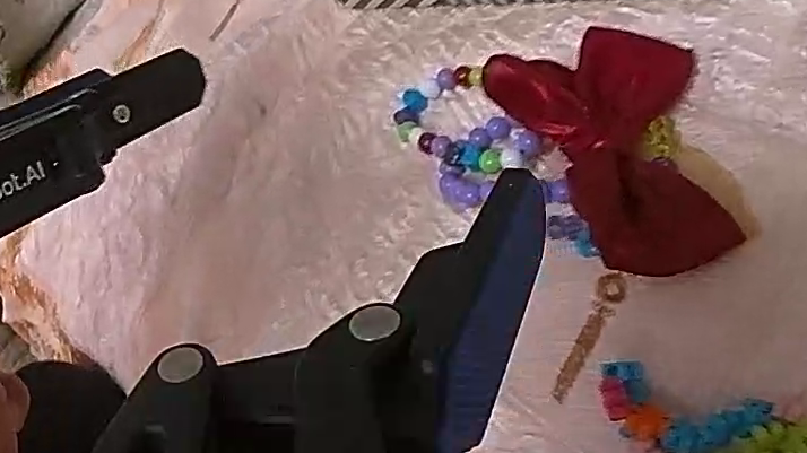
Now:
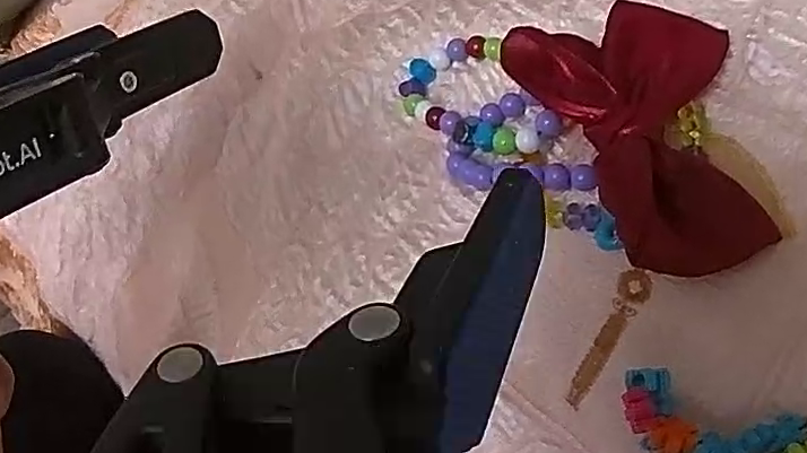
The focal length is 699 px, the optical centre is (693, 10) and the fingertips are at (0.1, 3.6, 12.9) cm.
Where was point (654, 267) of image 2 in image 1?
[628, 269]
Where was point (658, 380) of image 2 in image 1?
[631, 371]
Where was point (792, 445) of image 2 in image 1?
[757, 428]
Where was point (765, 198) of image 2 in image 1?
[731, 202]
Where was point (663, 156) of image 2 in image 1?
[634, 168]
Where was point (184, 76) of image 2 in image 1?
[174, 108]
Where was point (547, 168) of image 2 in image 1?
[530, 184]
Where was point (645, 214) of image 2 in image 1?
[617, 221]
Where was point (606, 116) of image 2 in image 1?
[578, 133]
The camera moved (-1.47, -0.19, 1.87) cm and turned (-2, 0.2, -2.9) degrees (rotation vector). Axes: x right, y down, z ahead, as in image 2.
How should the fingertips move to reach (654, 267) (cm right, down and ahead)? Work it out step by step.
Match in image 1: (628, 269)
Lens distortion: too large to triangulate
Depth ~ 19.2 cm
Right of the camera ~ -1.1 cm
Down from the camera ~ 7.4 cm
From the fingertips = (right, down, depth) - fingertips = (-1.1, 7.4, 19.2) - (0.1, 3.6, 12.9) = (-1.2, 3.8, 6.3) cm
Between the fingers? no
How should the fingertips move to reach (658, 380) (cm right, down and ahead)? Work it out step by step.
Match in image 1: (631, 371)
Lens distortion: too large to triangulate
Depth ~ 16.9 cm
Right of the camera ~ -1.0 cm
Down from the camera ~ 9.9 cm
From the fingertips = (right, down, depth) - fingertips = (-1.0, 9.9, 16.9) - (0.1, 3.6, 12.9) = (-1.1, 6.3, 4.0) cm
Between the fingers? no
